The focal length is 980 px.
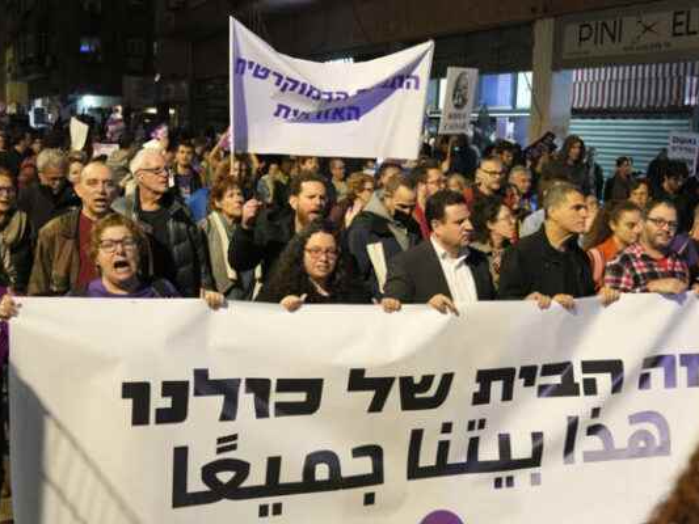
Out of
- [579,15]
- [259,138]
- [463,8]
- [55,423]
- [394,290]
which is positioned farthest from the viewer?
[463,8]

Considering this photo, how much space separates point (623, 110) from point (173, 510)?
17136 mm

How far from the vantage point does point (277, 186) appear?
11.7 metres

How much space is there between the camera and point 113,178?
21.0 ft

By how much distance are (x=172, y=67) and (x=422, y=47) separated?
38.7 meters

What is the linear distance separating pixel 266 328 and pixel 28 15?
79.7 meters

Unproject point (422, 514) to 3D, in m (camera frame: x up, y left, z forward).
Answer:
(-1.13, -0.33, 4.38)

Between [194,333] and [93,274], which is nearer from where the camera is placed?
[194,333]

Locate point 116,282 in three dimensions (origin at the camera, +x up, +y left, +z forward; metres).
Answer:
(-0.09, 1.08, 4.49)

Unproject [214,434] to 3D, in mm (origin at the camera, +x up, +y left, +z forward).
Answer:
(-722, 566, 4087)

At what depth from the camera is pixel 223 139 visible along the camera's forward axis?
9354 millimetres

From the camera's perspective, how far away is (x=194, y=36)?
4141 cm

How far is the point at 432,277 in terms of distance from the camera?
17.2ft

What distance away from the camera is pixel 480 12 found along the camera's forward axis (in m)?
21.9

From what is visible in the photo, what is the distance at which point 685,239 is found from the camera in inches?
268

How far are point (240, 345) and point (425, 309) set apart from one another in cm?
88

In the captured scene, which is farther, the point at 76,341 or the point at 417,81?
the point at 417,81

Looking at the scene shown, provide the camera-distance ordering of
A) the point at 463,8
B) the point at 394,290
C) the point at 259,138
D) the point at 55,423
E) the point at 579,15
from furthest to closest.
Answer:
the point at 463,8 > the point at 579,15 > the point at 259,138 > the point at 394,290 > the point at 55,423

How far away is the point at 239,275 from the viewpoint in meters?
6.63

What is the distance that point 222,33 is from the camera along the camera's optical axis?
37914 millimetres

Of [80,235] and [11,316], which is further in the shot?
[80,235]

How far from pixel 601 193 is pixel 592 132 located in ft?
10.7

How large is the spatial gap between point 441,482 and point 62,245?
2756mm
